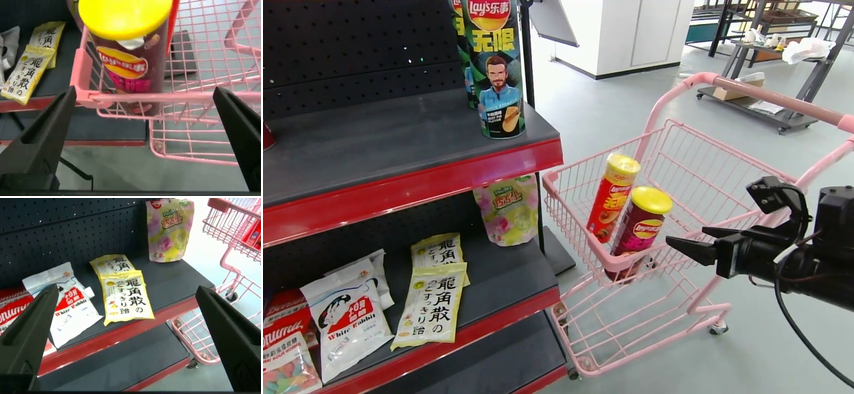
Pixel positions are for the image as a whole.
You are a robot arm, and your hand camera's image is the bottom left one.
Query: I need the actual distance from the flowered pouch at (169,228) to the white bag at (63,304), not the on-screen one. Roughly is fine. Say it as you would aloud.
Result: forty-two centimetres
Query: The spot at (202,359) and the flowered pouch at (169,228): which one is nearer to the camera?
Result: the flowered pouch at (169,228)
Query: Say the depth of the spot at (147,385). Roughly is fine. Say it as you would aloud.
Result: eighty centimetres
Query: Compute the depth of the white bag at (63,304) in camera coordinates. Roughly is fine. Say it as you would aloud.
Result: forty-five centimetres
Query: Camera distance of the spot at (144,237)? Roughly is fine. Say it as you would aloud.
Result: sixty-seven centimetres
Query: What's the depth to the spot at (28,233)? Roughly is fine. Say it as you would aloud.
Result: forty-seven centimetres
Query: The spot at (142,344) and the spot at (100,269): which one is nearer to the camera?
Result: the spot at (100,269)
